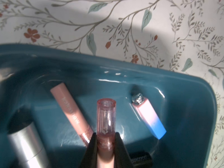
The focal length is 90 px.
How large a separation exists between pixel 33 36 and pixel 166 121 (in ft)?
0.736

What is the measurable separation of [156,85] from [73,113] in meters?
0.131

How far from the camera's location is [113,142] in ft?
0.262

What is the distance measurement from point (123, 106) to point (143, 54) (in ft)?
0.279

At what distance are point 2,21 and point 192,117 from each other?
0.821ft

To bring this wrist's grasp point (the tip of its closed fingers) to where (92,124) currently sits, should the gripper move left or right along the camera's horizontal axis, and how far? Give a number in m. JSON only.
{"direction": "left", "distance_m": 0.021}

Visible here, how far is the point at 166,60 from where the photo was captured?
6.90 inches

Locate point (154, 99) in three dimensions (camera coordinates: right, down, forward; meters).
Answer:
(0.071, 0.024, 0.165)

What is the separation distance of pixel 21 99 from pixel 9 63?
0.185ft

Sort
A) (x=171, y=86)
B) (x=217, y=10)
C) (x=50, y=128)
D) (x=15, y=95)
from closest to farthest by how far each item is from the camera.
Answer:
1. (x=15, y=95)
2. (x=50, y=128)
3. (x=171, y=86)
4. (x=217, y=10)

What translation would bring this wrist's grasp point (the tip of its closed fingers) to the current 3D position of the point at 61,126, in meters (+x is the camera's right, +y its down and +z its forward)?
(-0.060, 0.002, 0.024)

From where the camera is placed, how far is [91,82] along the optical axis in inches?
4.93

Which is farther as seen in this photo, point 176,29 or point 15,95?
point 176,29

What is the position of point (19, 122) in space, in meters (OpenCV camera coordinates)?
(-0.106, 0.042, 0.099)

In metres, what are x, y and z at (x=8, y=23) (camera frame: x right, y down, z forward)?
(-0.112, -0.062, 0.093)

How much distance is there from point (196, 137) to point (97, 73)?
0.496 ft

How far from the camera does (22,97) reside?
0.099m

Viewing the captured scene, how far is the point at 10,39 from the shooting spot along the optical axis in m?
0.095

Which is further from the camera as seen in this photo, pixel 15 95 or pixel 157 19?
pixel 157 19

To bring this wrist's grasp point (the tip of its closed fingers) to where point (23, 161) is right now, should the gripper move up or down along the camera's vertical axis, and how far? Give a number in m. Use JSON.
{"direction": "down", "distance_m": 0.025}

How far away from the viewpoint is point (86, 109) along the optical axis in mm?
128

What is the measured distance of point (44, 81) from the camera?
10.5cm

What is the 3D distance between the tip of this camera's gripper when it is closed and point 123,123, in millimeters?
63

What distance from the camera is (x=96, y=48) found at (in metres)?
0.129

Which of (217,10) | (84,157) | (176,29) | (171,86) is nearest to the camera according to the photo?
(84,157)

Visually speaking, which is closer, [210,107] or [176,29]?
[210,107]
